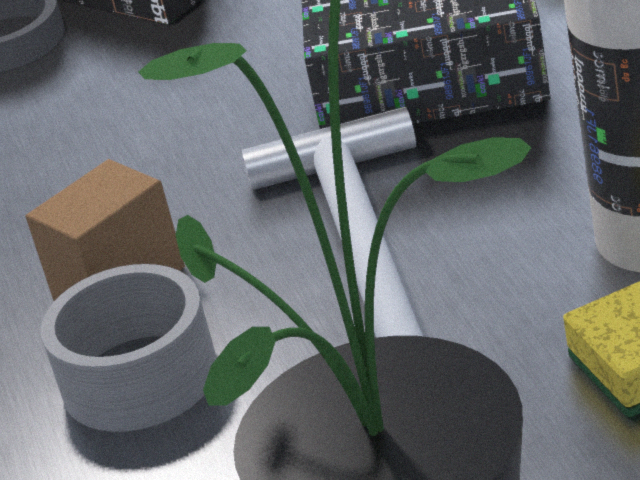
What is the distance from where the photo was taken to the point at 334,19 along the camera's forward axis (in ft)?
2.518

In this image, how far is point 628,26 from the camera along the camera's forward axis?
1.035m

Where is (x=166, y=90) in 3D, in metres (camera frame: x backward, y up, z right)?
(-1.401, 0.106, -0.109)

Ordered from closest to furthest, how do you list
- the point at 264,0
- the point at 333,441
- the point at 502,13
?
1. the point at 333,441
2. the point at 502,13
3. the point at 264,0

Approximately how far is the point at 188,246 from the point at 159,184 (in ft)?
0.915

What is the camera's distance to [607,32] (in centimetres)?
104.1

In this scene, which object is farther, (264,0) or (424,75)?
(264,0)

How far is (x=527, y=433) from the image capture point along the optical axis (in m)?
1.038

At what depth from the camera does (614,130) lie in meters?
1.078

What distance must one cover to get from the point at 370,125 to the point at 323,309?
0.159 metres

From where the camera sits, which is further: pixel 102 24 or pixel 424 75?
pixel 102 24

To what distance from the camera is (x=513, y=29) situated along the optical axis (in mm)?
1265

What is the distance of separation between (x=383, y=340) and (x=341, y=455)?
0.262ft

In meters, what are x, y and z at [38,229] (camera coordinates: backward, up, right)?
(-1.176, 0.006, -0.168)

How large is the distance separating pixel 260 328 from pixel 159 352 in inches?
11.82

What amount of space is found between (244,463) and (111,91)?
0.585 m

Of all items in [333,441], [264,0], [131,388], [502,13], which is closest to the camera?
[333,441]

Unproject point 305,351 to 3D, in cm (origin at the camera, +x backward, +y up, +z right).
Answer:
(-113.0, -6.4, -0.8)

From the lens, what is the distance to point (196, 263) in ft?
2.958

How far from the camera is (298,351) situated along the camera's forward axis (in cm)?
113.1

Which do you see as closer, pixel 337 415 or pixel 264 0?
pixel 337 415

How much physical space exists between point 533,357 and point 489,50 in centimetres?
26.4

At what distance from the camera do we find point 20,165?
1355 millimetres
